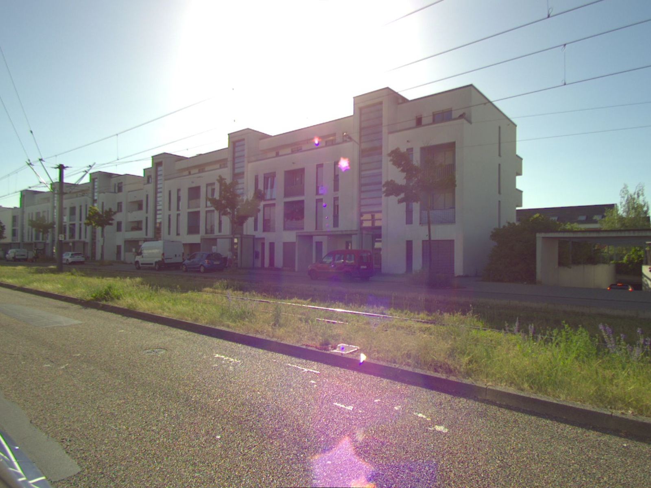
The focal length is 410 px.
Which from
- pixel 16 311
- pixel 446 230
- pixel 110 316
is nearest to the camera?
pixel 110 316

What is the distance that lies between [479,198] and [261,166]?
19.7 metres

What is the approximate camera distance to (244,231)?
1535 inches

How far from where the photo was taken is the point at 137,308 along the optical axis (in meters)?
9.13

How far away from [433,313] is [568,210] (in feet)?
225

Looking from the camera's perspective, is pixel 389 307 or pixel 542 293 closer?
pixel 389 307

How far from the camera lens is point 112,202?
60.1 m

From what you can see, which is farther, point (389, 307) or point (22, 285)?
point (22, 285)

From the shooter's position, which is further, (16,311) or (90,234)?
(90,234)

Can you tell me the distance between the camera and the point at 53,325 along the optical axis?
793 cm

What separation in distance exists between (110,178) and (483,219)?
55792mm

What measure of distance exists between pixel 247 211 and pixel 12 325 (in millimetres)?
20901

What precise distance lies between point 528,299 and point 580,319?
4872mm

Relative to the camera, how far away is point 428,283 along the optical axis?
18.8 metres

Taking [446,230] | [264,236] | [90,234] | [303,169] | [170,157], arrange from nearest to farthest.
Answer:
[446,230]
[303,169]
[264,236]
[170,157]
[90,234]

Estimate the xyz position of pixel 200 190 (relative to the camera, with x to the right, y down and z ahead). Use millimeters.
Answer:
(-13549, -5598, 44075)

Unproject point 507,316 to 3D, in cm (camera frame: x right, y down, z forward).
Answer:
(452, 174, 1009)

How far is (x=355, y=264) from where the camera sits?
21319 mm

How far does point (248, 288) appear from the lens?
55.5 feet

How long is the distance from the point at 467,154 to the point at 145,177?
146ft

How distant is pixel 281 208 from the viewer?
3594 cm

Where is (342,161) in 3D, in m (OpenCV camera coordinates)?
(1.31, -6.26, 31.69)

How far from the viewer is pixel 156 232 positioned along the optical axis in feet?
168
